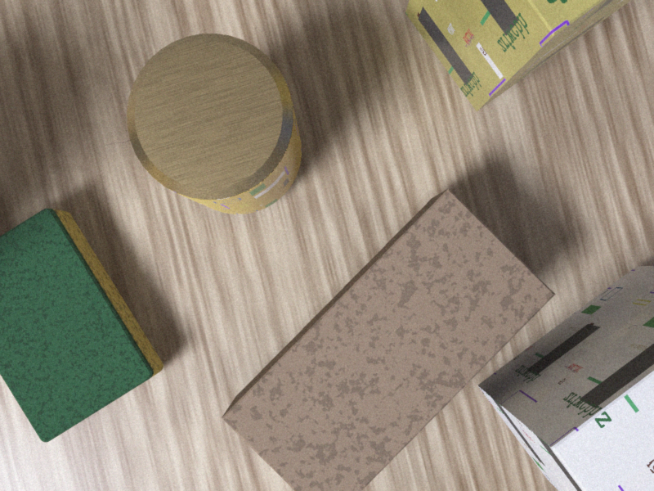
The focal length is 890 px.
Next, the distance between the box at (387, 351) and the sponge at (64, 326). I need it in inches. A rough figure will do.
6 in.

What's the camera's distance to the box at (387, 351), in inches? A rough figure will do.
16 in.

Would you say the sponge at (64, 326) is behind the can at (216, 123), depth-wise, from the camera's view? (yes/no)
Yes.

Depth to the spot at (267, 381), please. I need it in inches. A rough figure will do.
16 in.

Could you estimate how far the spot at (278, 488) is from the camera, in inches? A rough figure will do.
18 in.

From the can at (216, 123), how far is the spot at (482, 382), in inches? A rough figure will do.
8 in.

